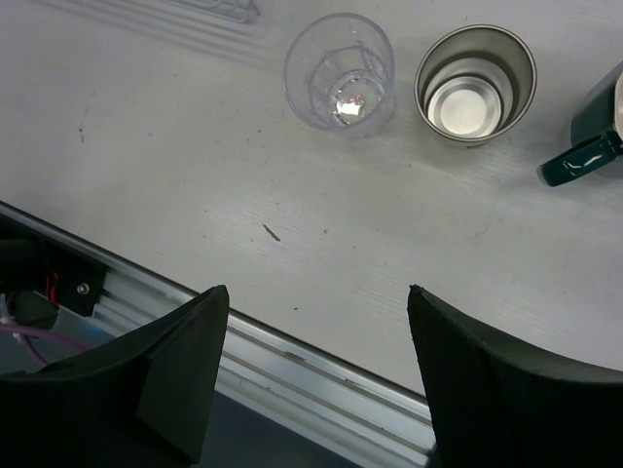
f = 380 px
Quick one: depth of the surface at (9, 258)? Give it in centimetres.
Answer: 41.3 cm
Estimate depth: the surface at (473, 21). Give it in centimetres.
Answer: 32.3 cm
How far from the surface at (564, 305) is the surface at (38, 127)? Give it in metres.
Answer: 0.603 m
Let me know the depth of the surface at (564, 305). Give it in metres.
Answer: 0.318 m
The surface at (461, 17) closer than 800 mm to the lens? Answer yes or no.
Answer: yes
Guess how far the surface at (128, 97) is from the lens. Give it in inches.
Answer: 16.8 in
